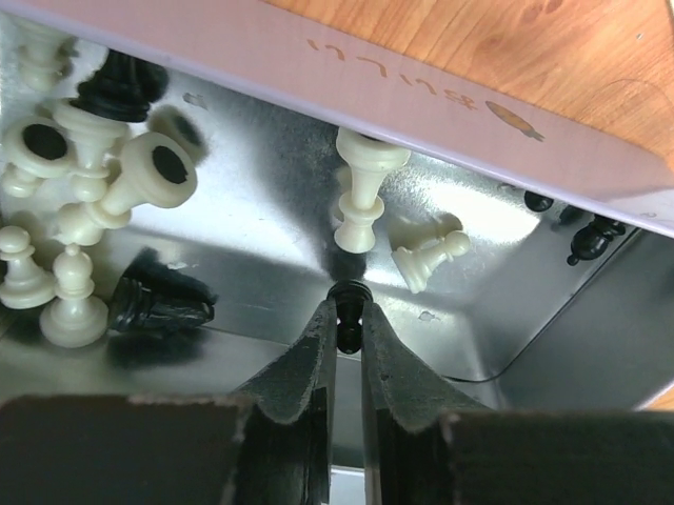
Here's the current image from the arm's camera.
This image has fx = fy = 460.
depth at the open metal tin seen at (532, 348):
7.1 inches
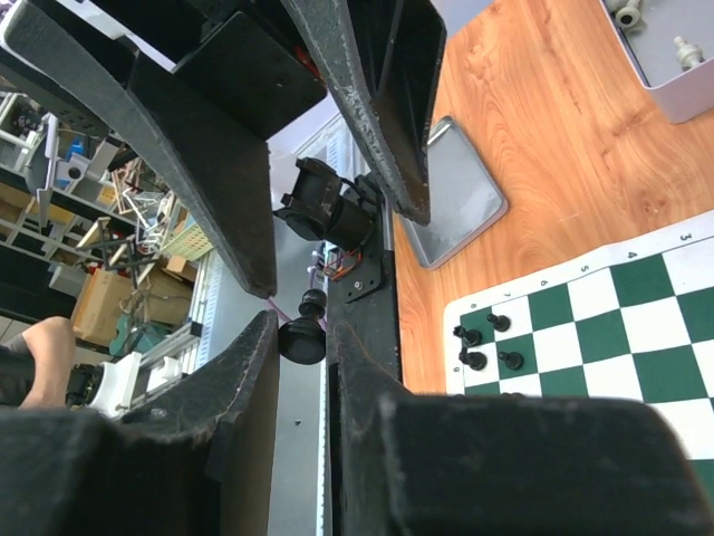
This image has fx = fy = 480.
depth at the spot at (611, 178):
17.2 inches
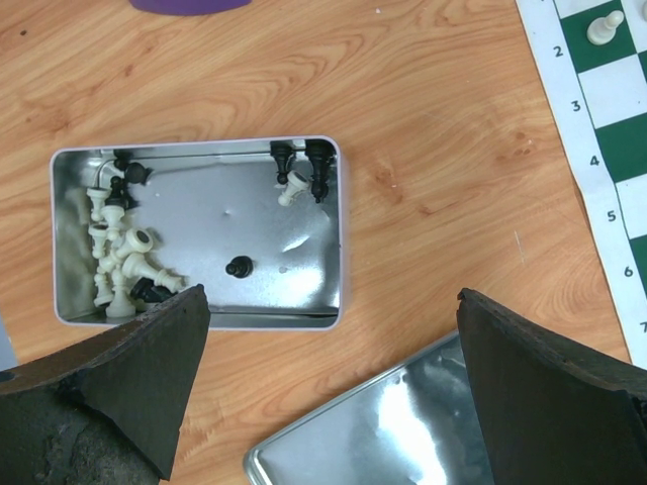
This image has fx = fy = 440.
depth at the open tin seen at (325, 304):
12.1 inches
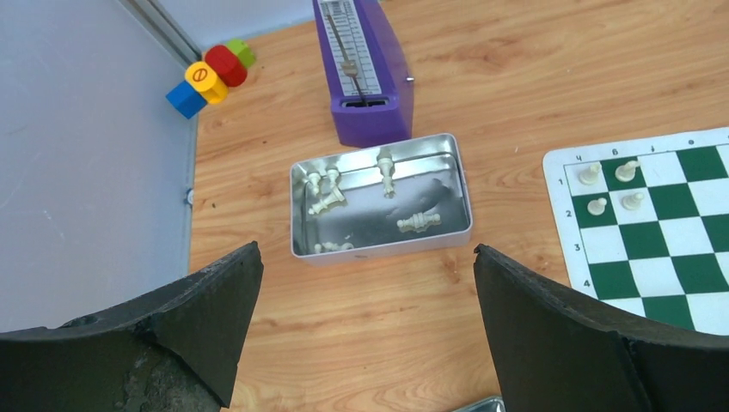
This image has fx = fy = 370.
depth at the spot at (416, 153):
16.8 inches
